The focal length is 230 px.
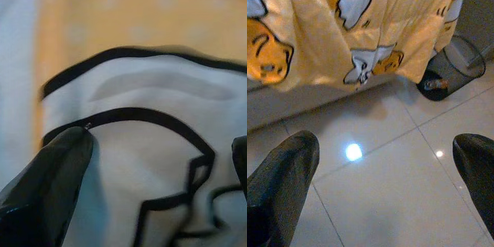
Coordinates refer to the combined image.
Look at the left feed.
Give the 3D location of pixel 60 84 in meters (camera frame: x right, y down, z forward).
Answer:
(-0.030, -0.018, 0.109)

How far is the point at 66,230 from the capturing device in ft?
0.25

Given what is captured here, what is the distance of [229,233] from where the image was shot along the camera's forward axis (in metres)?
0.10

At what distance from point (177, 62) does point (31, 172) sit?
7.7cm

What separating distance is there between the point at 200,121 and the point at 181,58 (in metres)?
0.03

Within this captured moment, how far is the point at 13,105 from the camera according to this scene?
0.381ft

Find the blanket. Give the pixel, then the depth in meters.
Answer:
(148, 156), 0.103 meters

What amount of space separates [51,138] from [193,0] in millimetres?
98

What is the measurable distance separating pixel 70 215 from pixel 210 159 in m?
0.07

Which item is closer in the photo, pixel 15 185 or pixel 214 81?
pixel 15 185

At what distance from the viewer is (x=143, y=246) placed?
0.10 metres

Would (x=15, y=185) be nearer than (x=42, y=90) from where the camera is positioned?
Yes

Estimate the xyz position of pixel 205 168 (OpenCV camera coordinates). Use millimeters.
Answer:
(38, 21, 102)

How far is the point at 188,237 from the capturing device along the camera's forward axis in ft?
0.34

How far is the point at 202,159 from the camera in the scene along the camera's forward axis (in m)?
0.10

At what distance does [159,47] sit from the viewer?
10.7 cm

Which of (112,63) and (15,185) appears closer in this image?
(15,185)

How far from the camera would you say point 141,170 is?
0.334 ft
